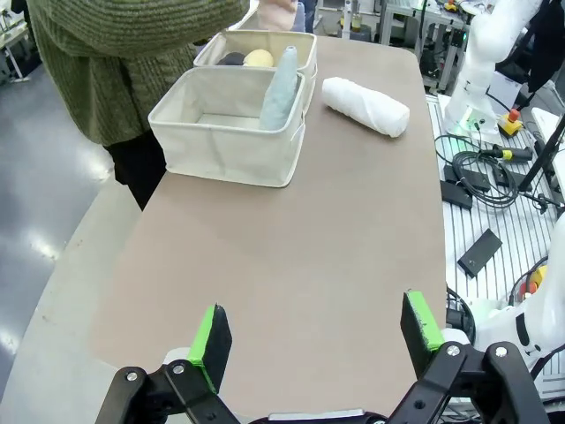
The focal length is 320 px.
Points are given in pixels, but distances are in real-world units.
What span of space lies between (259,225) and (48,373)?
4.849 feet

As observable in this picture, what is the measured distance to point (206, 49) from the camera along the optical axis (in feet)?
2.430

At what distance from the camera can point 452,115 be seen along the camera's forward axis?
0.979 metres

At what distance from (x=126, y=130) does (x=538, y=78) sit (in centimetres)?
288.1

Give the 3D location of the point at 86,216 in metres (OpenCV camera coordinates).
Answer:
(-1.197, 0.009, 1.710)

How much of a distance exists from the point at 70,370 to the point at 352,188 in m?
1.518

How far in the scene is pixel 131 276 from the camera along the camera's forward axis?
0.527m

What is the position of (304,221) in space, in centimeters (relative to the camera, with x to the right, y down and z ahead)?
(4.2, 1.1, 59.0)

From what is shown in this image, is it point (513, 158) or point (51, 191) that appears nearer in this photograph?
point (513, 158)

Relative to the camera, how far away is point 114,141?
0.694 m

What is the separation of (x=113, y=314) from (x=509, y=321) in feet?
2.326

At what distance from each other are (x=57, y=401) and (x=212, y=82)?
5.114 feet

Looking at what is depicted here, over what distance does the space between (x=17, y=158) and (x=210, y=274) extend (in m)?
2.842

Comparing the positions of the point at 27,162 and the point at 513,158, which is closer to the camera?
the point at 513,158

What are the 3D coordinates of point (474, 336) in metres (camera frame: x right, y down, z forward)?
(0.402, 0.251, 0.547)

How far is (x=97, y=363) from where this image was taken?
1.213 m

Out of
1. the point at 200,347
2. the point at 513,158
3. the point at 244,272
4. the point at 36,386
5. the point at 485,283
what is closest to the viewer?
the point at 200,347

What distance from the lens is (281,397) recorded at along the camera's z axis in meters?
0.414

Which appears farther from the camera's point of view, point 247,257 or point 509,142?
point 509,142

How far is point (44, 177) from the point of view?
196.7 cm

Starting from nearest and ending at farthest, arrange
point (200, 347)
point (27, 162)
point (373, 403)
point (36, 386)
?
point (200, 347) → point (373, 403) → point (36, 386) → point (27, 162)

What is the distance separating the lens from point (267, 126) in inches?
24.33

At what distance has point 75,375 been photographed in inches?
45.82
